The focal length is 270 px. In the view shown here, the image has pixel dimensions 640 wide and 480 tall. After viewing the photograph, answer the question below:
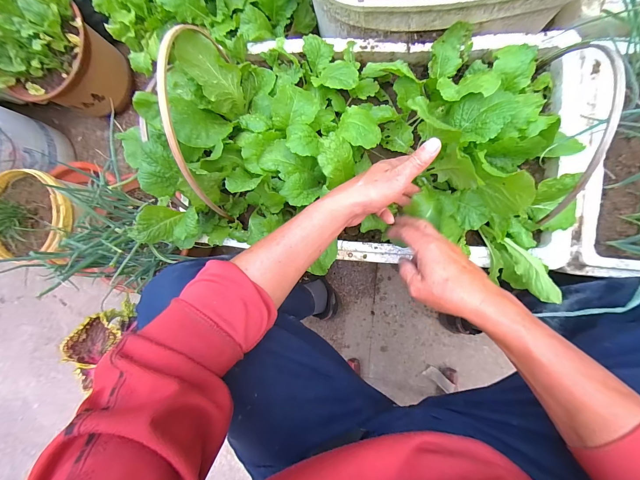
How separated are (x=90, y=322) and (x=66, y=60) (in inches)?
28.53

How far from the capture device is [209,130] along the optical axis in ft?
1.301

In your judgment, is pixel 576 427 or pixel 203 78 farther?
pixel 203 78

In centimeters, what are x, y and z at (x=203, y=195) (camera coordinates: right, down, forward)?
(-17.8, -6.7, 41.2)

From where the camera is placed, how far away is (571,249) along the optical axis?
44.5 centimetres

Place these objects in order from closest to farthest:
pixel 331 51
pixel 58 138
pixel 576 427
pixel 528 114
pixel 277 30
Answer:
pixel 576 427 → pixel 528 114 → pixel 331 51 → pixel 277 30 → pixel 58 138

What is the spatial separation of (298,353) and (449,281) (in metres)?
0.219

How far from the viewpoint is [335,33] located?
52.8 centimetres

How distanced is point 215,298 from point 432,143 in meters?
0.282

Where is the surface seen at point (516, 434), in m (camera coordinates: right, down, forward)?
(0.244, 0.242, 0.338)

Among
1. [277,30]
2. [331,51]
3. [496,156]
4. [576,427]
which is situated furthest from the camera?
[277,30]

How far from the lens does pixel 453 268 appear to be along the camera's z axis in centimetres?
31.1

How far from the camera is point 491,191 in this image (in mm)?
383

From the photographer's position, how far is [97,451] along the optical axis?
0.175 m

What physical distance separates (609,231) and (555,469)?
1.216 ft

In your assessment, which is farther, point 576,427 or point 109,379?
point 576,427

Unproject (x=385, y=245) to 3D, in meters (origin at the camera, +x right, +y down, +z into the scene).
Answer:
(0.111, 0.009, 0.460)

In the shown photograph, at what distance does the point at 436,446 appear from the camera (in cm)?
25.7

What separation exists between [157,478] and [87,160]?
1085 mm

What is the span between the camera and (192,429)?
210mm

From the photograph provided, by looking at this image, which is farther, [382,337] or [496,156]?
[382,337]

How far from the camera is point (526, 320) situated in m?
0.272

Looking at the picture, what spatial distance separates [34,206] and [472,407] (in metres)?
1.011
